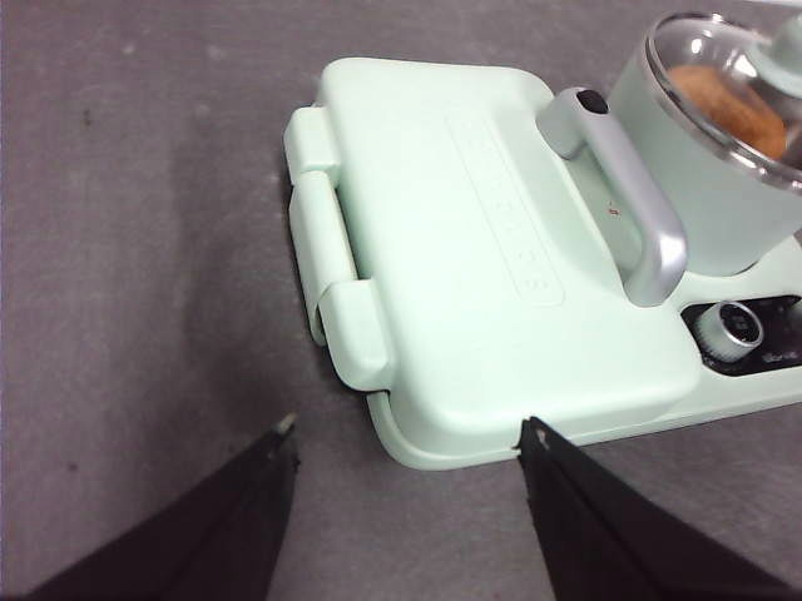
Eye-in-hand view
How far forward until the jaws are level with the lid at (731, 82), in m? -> ~0.291 metres
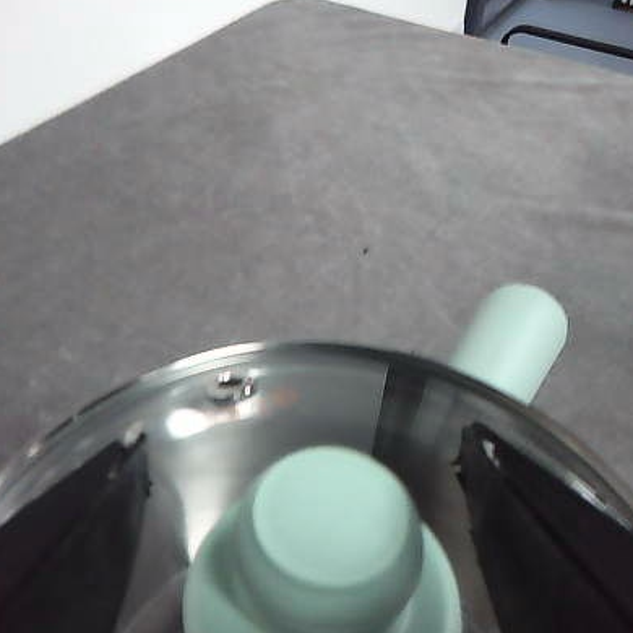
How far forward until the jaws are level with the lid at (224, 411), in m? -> ~0.068 metres
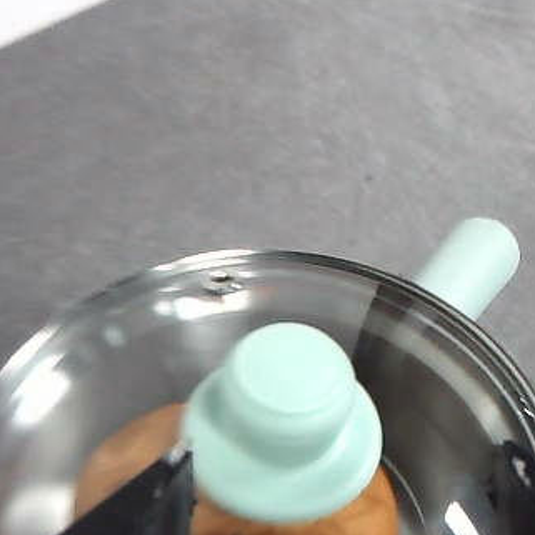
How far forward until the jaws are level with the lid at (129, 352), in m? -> ~0.095 metres
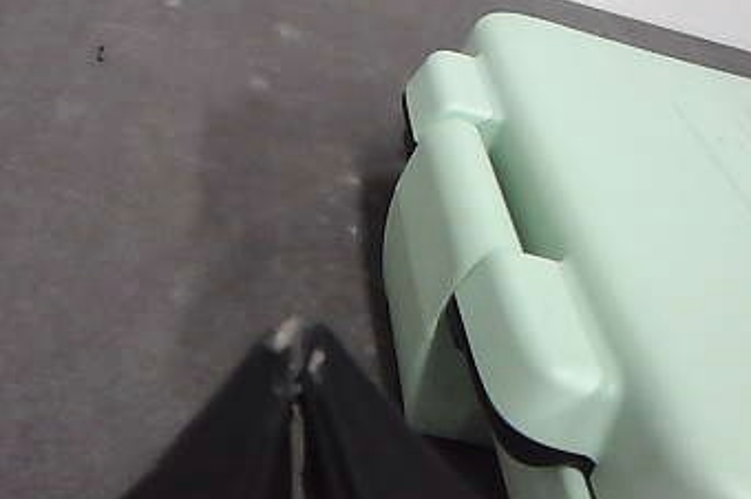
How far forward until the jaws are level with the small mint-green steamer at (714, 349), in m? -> ~0.102 metres
